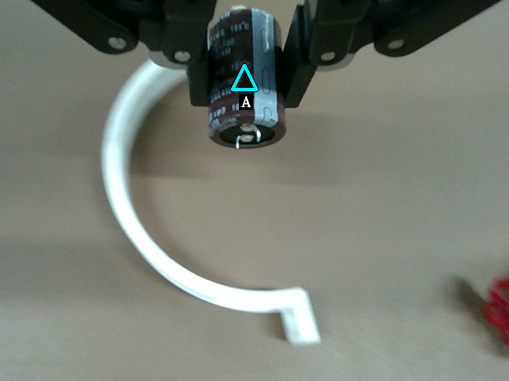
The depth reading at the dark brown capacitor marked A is 134 mm.
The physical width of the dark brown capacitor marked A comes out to 25 mm.
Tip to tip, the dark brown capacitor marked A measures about 52 mm.
